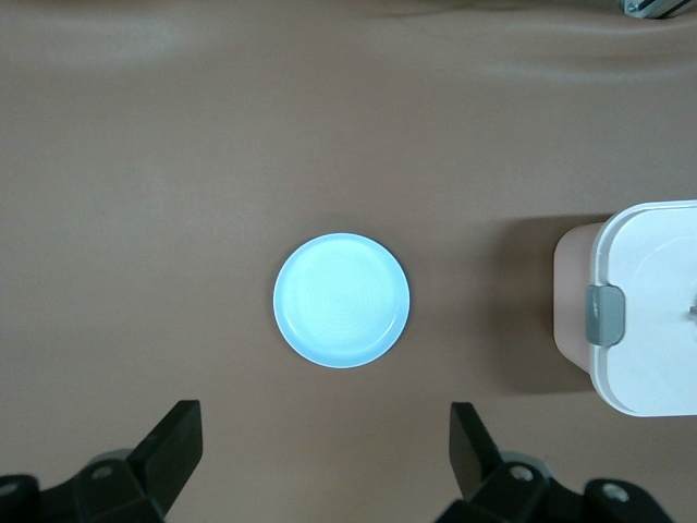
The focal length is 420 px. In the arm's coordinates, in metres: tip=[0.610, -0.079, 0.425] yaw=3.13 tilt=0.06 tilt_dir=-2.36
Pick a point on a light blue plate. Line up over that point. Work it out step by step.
Light blue plate: at (342, 288)
Where the gripper would land: (331, 298)
Gap right in the image ~ 0.015 m
Gap up in the image ~ 0.014 m
Image right, in the arm's axes = (cos(yaw), sin(yaw)) = (cos(3.13), sin(3.13)) = (-1.000, 0.012)
Image up, in the arm's axes = (-sin(yaw), cos(yaw)) = (-0.012, -1.000)
Move = gap right * image right + gap up * image up = 0.015 * (-1.000, 0.012) + 0.014 * (-0.012, -1.000) = (-0.015, -0.014) m
Goal = tip + move = (0.610, -0.079) + (-0.015, -0.014) = (0.595, -0.093) m
Distance to move = sqrt((-0.015)**2 + (-0.014)**2) = 0.021 m
Lined up before the move (within 0.02 m)? 0.021 >= 0.02, so no
